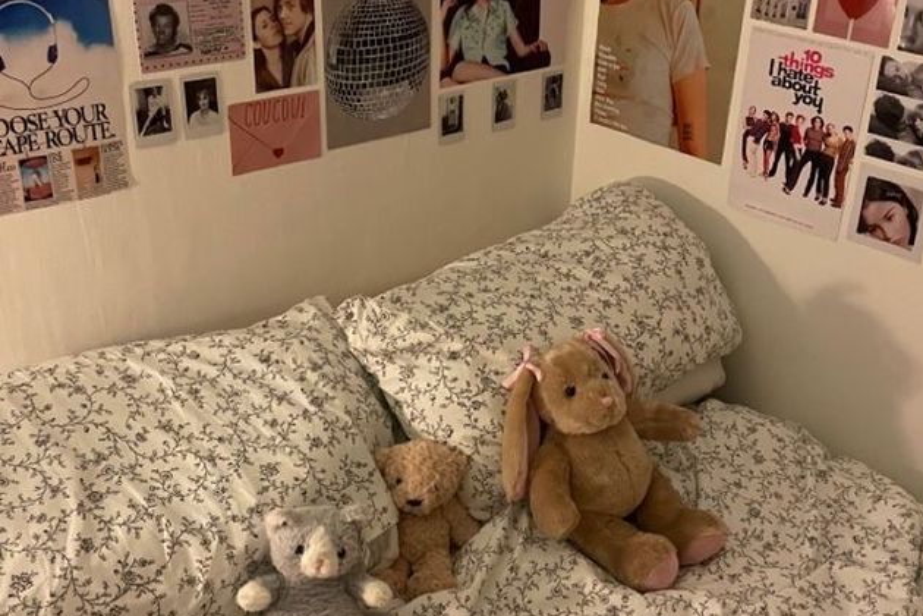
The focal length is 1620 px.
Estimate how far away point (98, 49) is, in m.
1.965
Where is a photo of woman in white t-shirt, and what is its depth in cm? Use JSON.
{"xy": [648, 30], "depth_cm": 243.3}
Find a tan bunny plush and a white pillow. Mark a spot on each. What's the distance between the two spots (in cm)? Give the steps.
Tan bunny plush: pixel (602, 464), depth ~ 206.9 cm
White pillow: pixel (542, 308), depth ~ 218.5 cm
Difference in the image plane ~ 21.2 cm
Depth difference = 218.5 - 206.9 = 11.6 cm
Distance = sqrt(difference in the image plane**2 + depth difference**2) = sqrt(21.2**2 + 11.6**2) = 24.2 cm
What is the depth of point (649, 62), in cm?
244.6
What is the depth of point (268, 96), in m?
2.145
